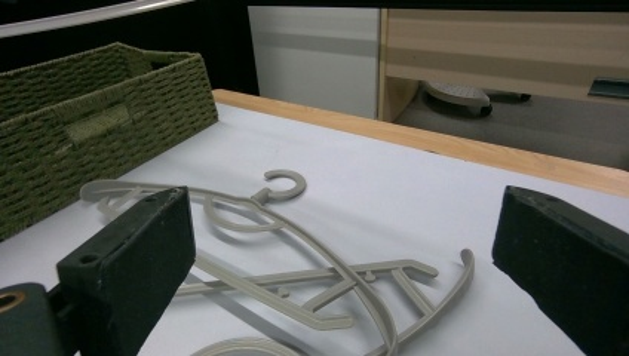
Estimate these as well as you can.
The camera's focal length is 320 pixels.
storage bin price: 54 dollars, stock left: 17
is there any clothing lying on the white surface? no, there's no clothing on it.
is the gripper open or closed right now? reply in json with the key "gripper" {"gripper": "open"}
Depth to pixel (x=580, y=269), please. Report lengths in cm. 6.7 cm
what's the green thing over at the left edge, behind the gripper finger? a woven basket
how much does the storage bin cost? 54 dollars
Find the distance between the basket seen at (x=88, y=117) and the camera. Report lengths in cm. 41.2 cm
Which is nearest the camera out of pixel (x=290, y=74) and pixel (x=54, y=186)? pixel (x=54, y=186)
